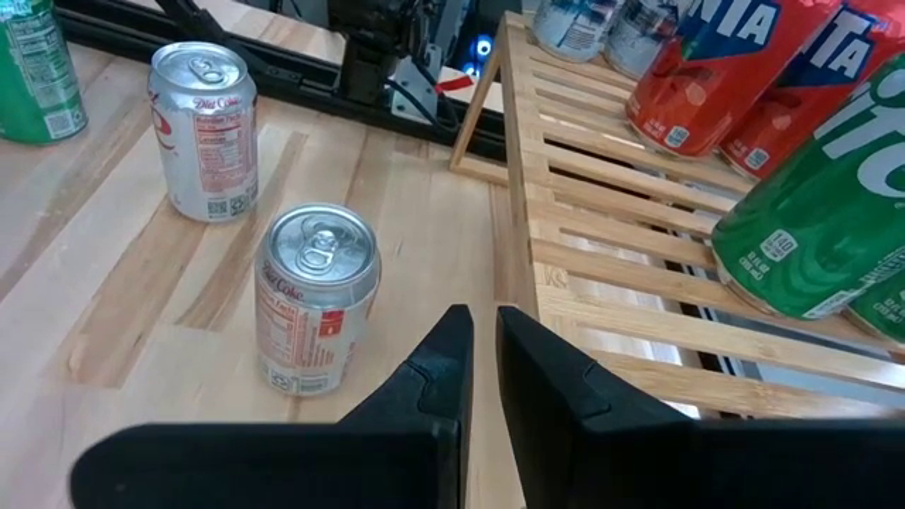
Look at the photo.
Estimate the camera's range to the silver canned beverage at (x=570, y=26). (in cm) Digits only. 33.5
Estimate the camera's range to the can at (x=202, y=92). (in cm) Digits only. 28.2
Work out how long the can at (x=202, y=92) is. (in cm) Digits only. 12.7
